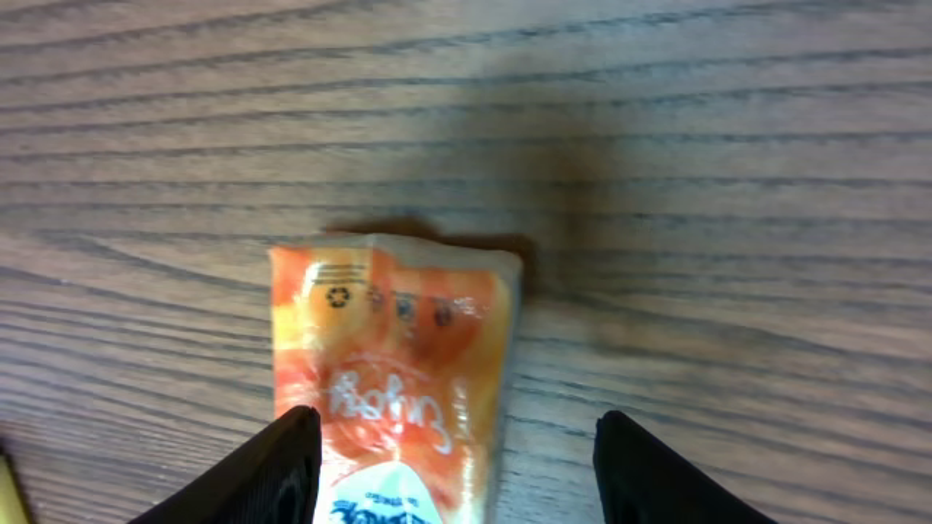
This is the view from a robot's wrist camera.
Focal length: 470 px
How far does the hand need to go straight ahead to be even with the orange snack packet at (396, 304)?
roughly 0.01m
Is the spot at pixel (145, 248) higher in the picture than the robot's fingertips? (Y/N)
Y
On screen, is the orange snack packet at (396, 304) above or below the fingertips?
above
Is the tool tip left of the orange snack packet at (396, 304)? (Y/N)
N
